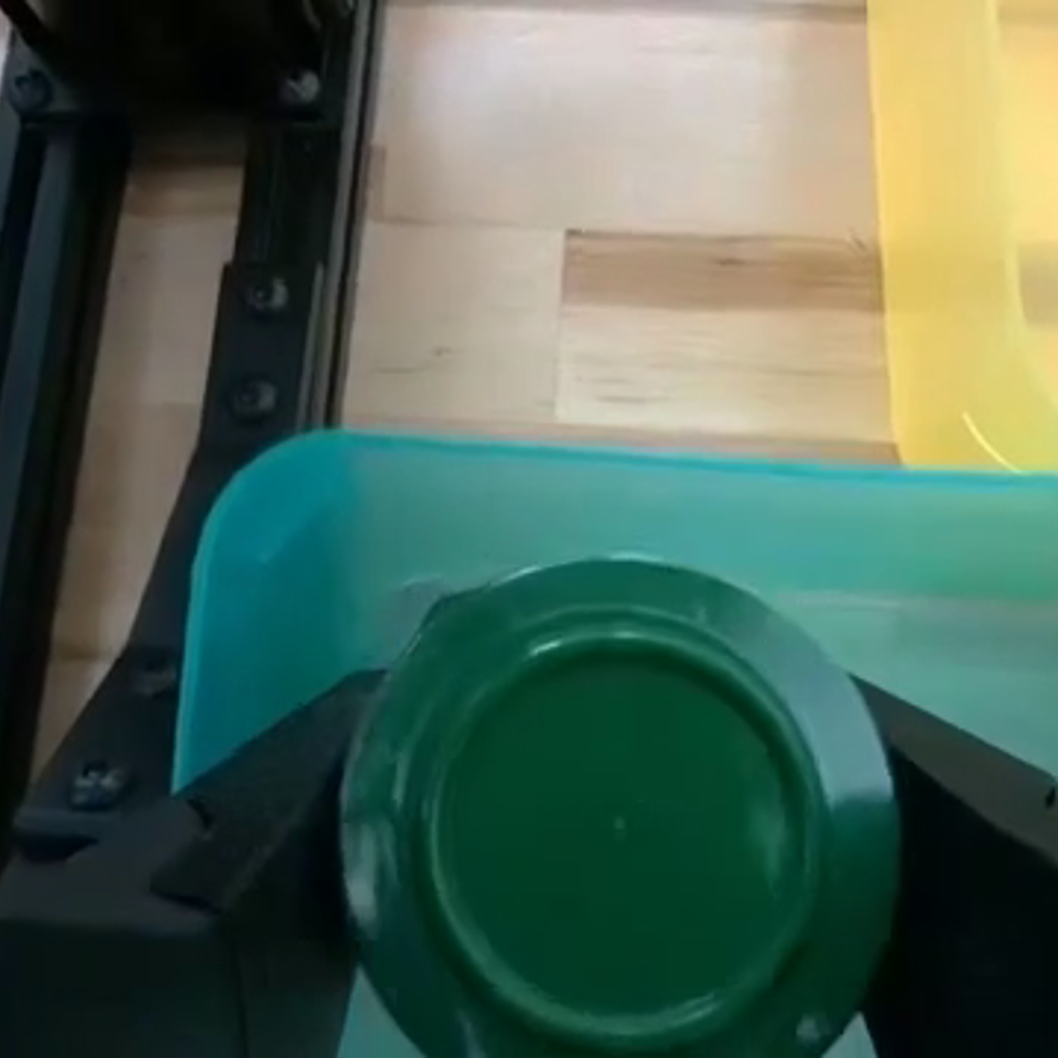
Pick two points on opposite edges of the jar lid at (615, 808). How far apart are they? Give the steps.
Real span ~ 4.4 cm
Edge pixels: (342, 808), (894, 808)
Span in the image = 894 - 342 = 552 px
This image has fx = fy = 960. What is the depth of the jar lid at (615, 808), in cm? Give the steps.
Depth = focal length * real span / span in the image = 960 * 4.4 / 552 = 7.7 cm
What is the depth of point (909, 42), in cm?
20.0
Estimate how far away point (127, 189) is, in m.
0.211
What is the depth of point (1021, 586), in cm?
17.7
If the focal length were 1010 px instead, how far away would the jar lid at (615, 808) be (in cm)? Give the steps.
Depth = focal length * real span / span in the image = 1010 * 4.4 / 552 = 8.1 cm
